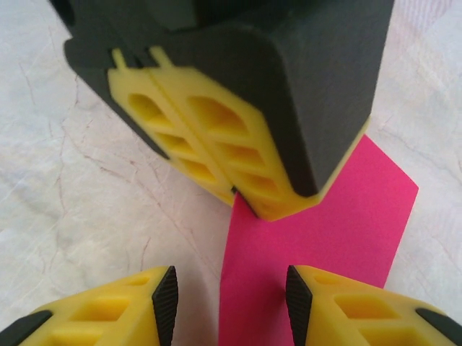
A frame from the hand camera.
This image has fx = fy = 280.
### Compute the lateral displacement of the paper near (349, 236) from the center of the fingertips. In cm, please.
right 5.5 centimeters

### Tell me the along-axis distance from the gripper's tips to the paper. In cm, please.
3.8 centimeters

